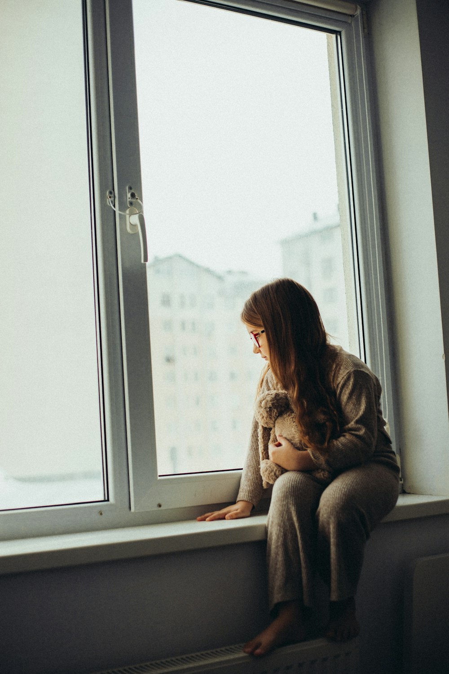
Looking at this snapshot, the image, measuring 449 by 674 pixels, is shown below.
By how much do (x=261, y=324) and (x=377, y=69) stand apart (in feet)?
2.92

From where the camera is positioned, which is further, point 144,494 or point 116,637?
point 144,494

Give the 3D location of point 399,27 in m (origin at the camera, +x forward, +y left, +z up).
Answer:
(1.64, -0.49, 0.86)

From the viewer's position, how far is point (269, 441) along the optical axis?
53.8 inches

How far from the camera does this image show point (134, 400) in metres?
1.32

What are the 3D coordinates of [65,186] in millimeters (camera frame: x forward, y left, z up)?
(1343, 363, 342)

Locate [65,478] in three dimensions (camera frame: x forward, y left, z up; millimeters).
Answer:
(1283, 346, -307)

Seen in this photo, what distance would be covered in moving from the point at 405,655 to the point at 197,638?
0.52 meters

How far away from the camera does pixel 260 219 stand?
5.11ft

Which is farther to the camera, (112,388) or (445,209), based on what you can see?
(445,209)

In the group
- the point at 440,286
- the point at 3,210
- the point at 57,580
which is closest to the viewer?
the point at 57,580

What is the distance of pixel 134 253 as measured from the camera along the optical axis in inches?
53.7

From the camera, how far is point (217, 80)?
5.03 ft

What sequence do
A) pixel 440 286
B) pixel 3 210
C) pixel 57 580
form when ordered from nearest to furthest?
pixel 57 580 < pixel 3 210 < pixel 440 286

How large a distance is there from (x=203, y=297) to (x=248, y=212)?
27 cm

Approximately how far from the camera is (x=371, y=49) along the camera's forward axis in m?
1.73

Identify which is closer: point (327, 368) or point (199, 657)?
point (199, 657)

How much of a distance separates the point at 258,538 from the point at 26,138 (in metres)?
1.00

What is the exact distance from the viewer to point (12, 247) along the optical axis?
128 centimetres

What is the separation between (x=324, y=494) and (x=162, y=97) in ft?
3.32

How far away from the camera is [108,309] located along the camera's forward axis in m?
1.33

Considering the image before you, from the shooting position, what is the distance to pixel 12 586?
1.03 meters

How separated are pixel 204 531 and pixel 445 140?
1.19 meters
